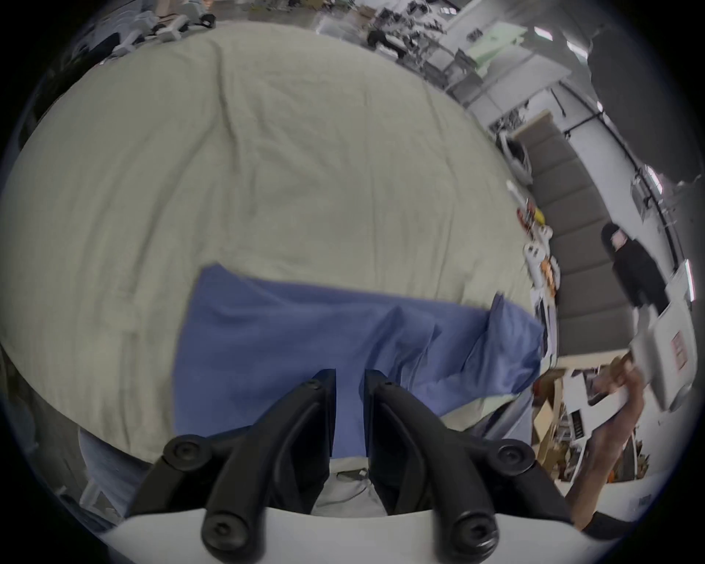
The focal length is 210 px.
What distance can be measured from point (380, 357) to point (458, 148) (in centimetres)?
51.6

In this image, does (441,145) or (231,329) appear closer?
(231,329)

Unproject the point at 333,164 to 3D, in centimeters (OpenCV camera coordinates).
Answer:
(-2.1, -13.5, 21.2)

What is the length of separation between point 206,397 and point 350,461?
0.142m

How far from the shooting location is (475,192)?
1.206ft

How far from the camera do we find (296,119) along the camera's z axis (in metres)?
0.207

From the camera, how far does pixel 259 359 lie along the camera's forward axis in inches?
5.58

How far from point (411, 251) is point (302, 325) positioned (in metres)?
0.146

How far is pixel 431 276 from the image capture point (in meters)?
0.235

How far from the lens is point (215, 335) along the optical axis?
0.129m

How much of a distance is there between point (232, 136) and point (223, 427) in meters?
0.277

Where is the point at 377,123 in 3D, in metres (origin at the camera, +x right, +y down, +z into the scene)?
(0.042, -0.262, 0.277)

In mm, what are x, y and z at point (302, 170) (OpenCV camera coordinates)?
(-52, -117, 192)

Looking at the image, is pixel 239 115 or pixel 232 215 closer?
pixel 232 215

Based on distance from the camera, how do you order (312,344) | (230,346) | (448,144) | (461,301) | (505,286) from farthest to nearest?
1. (448,144)
2. (505,286)
3. (461,301)
4. (312,344)
5. (230,346)

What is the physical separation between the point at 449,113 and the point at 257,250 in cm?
74.8

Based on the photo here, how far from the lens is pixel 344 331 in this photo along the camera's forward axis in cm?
17.2

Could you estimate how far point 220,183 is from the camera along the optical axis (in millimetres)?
151

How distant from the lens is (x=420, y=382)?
0.198m

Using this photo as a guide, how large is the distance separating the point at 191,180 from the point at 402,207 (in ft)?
0.767

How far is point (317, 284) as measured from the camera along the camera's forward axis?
17.1 centimetres

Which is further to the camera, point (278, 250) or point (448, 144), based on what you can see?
point (448, 144)

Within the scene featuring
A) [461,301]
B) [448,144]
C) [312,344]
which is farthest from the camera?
[448,144]
